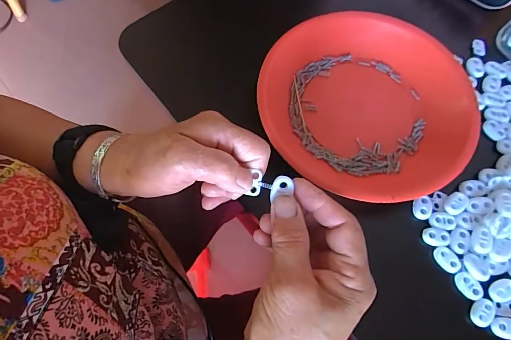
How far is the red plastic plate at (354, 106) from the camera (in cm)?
32.3
